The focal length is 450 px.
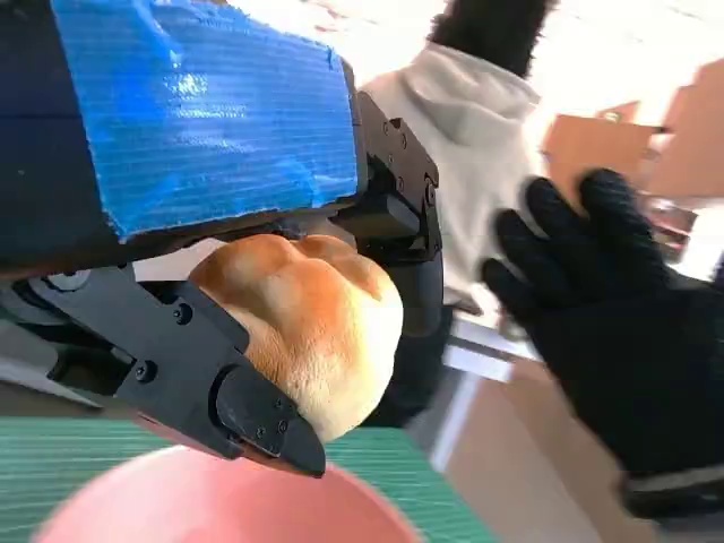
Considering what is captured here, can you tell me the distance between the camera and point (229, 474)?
0.302m

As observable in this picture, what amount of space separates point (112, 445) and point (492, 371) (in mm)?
1002

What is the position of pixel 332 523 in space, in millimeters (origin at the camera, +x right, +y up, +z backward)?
(-20, -173, -307)

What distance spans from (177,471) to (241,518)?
0.063 metres

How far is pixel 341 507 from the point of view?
12.15 inches

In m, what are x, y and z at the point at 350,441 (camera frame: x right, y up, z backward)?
(-0.012, -0.198, -0.524)

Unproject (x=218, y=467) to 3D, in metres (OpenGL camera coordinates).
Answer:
(-0.096, -0.131, -0.298)

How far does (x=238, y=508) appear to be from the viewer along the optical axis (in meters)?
0.304

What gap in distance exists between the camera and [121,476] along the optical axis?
0.240m

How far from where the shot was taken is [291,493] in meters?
0.316

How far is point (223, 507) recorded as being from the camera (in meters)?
0.299

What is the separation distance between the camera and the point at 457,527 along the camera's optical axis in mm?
435

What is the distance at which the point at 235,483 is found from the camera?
0.999ft

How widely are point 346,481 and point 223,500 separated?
0.085 meters

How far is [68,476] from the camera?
346mm
